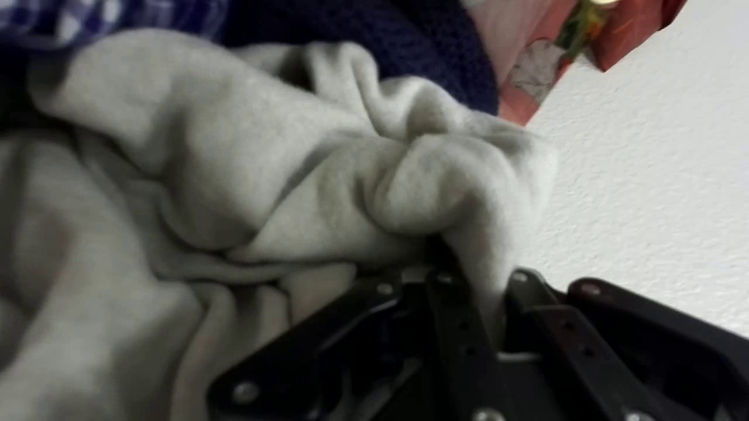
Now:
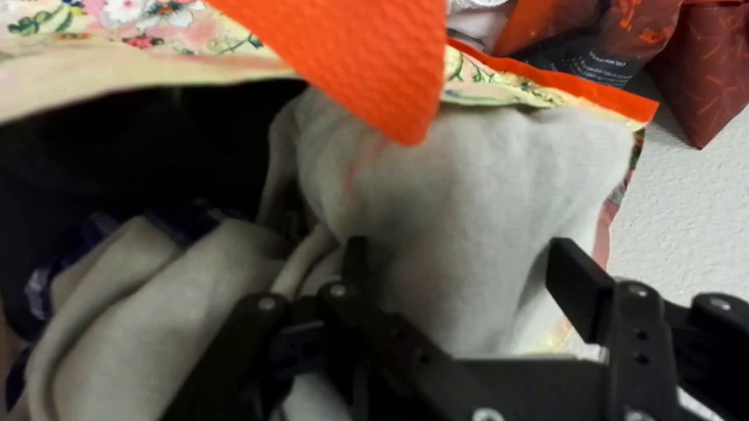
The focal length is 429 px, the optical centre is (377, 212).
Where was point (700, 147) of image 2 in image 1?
[604, 70]
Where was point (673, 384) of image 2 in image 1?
on the gripper
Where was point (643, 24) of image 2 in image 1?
out of view
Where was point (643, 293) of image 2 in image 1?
on the gripper
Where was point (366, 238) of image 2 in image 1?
moved
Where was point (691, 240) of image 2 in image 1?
[585, 150]
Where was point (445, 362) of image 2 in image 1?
on the gripper
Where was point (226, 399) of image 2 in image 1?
on the gripper
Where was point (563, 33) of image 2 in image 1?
out of view
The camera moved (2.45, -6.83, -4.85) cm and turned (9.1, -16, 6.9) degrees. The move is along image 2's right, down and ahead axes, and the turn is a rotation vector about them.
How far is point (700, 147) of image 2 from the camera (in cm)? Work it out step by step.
Match in image 1: (604, 70)
Lens distortion: small
With the camera's turn undone = (604, 70) rotated by (-9.1, 16, -6.9) degrees = (752, 83)
Shift in y = 83 - 147 = -64 px
Pixels from centre = 83 - 212 = -129 px
Depth = (focal length * move down - pixels from centre * move ahead) / shift = (429 * (-6.83) - (-129) * (-4.85)) / (-64) = (-2930.07 - 625.65) / (-64) = -3555.72 / (-64) = 55.6 cm
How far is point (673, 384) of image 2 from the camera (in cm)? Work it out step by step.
Match in image 1: it moves with the camera, so can't triangulate
Estimated depth: about 7.9 cm
